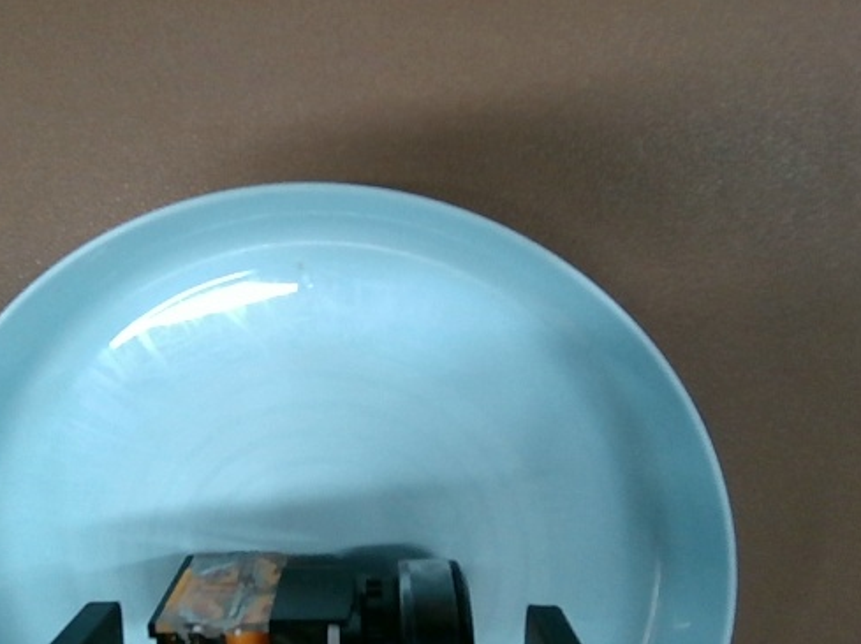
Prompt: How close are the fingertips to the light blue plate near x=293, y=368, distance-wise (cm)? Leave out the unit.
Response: 6.7

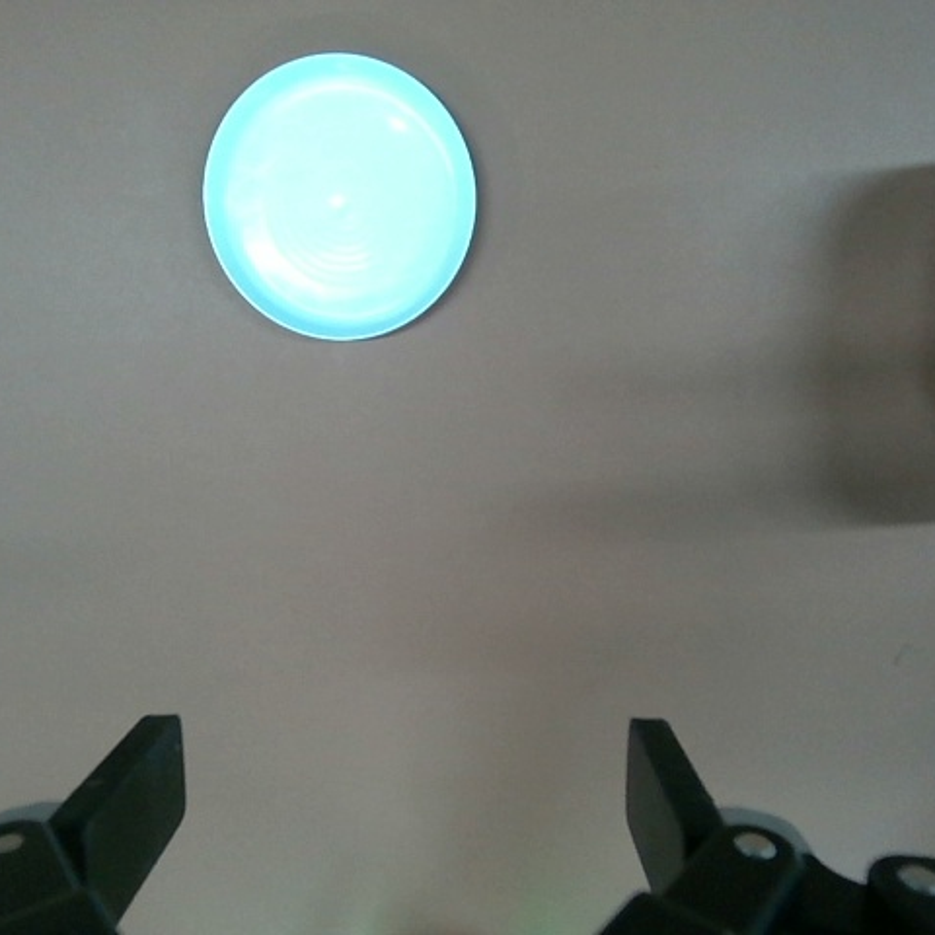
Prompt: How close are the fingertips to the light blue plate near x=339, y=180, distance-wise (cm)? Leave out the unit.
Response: 44.7

